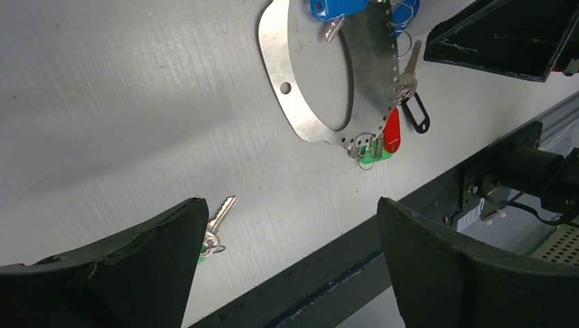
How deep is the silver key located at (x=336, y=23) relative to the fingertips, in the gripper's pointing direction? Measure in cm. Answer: The silver key located at (x=336, y=23) is 15.6 centimeters ahead.
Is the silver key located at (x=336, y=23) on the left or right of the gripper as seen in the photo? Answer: Right, judging by the image.
